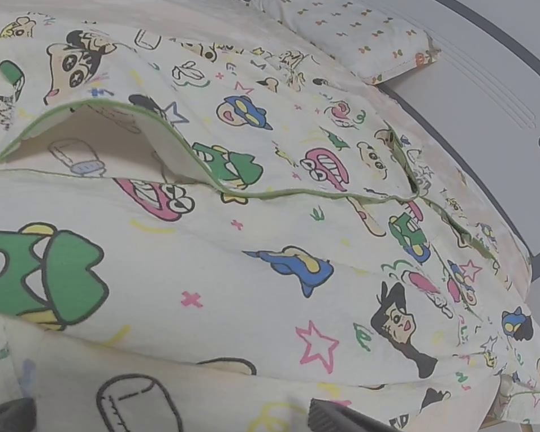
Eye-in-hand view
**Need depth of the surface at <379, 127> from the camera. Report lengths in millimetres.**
426

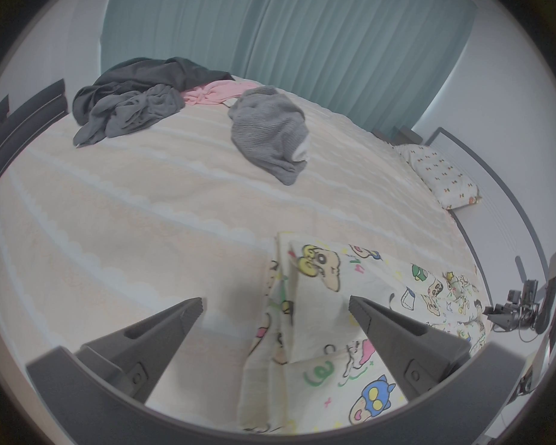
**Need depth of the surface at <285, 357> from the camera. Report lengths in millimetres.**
77

